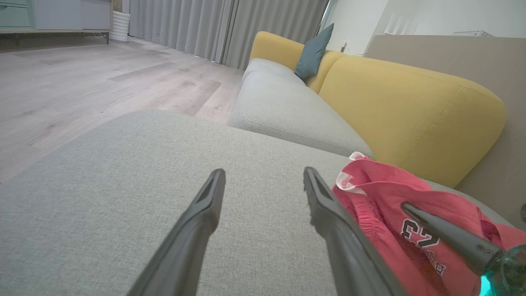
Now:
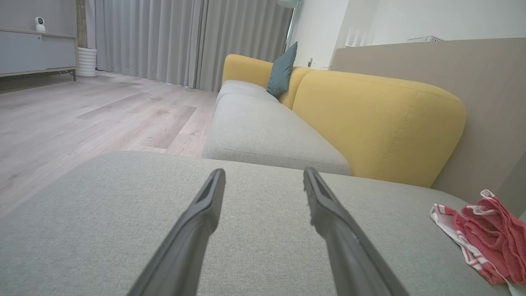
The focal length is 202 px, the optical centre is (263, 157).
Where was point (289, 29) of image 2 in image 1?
[325, 10]
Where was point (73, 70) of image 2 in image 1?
[106, 34]
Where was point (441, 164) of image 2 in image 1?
[469, 167]
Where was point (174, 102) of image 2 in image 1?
[201, 75]
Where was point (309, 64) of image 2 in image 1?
[342, 49]
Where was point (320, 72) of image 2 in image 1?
[354, 58]
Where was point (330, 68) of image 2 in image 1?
[365, 55]
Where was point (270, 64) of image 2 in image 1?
[301, 45]
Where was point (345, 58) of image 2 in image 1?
[383, 46]
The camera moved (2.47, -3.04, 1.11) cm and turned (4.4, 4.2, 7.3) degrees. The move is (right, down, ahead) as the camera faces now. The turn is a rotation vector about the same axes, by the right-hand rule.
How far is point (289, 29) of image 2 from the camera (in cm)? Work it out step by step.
Match in image 1: (325, 10)
Lens distortion: small
Corrected for the turn = (325, 10) rotated by (-4.4, -4.2, -7.3) degrees = (290, 29)
Disparity in x = 290 - 289 = 1 px, too small to triangulate
Estimated depth: about 336.0 cm
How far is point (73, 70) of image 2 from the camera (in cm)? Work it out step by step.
Match in image 1: (106, 34)
Lens distortion: too large to triangulate
Estimated depth: about 227.1 cm
